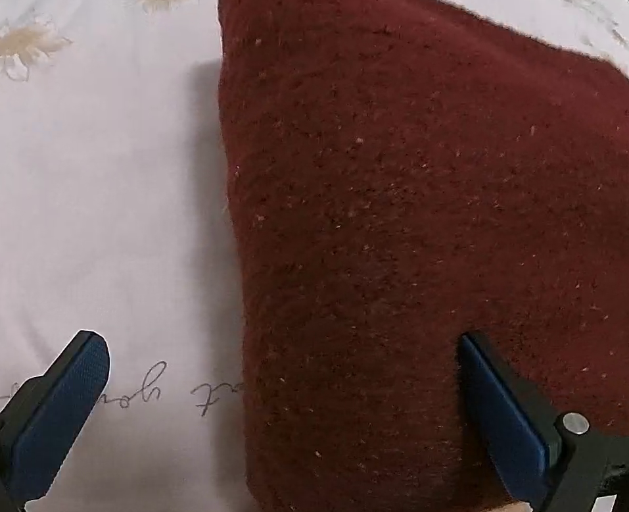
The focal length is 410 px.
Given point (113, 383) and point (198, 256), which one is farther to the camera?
point (198, 256)

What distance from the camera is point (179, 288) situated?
13.6 centimetres

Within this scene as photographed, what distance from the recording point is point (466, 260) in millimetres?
111

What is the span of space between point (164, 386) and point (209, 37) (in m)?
0.18

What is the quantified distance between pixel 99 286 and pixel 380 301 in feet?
0.32

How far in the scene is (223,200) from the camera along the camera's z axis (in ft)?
0.51

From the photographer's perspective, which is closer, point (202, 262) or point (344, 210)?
point (344, 210)

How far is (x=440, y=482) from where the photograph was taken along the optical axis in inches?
3.48

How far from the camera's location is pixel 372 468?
0.09 metres

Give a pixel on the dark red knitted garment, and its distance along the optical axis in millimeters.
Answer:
[438, 201], 112 millimeters

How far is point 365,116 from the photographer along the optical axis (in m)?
0.11

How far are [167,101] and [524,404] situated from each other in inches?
7.15

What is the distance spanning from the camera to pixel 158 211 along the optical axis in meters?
0.15

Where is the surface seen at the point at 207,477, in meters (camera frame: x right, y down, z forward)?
(-0.032, 0.072, 0.113)

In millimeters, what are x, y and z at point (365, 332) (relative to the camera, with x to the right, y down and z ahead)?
(13, 19, 97)

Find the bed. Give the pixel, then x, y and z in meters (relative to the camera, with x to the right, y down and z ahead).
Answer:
[9,167], at (-0.133, -0.036, 0.136)

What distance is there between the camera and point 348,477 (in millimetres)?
88

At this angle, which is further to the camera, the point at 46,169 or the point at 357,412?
the point at 46,169

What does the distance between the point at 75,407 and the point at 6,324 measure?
0.06 m
